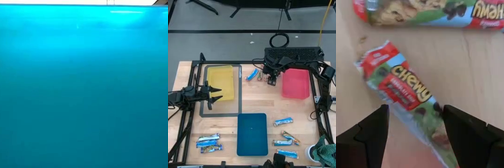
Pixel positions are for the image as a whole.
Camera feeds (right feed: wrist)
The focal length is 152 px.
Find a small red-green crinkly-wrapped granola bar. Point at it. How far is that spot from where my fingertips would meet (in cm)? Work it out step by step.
Where the fingertips would meet: at (416, 110), depth ≈ 10.9 cm
Small red-green crinkly-wrapped granola bar: at (404, 93), depth ≈ 10.9 cm
Ahead = object depth - fingertip depth = 10.9 - 10.9 = 0.0 cm
Right of the fingertips ≈ -0.9 cm
Down from the fingertips ≈ -1.2 cm
Total distance = √(ahead² + right² + down²) = √(0.0² + (-0.9)² + (-1.2)²) = 1.5 cm
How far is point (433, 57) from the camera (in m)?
0.13
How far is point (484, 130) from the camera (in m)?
0.07
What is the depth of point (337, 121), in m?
0.13
